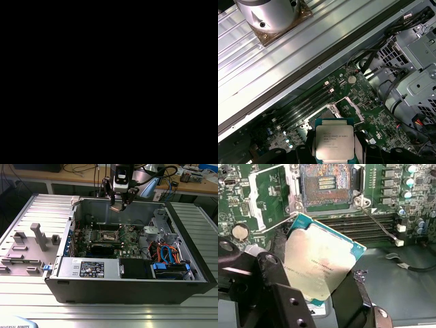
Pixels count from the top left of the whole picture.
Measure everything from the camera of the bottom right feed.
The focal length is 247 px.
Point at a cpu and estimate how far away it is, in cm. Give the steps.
Position in the image: (320, 262)
Edge pixels: (285, 245), (343, 278)
Span in the image = √((343 − 285)² + (278 − 245)²) = 67 px
Real span ≈ 4.1 cm
Distance = focal length × real span / span in the image = 247 × 4.1 / 67 = 15.1 cm
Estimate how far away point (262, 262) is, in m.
0.108
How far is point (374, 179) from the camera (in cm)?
27.9
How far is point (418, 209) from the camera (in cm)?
29.8
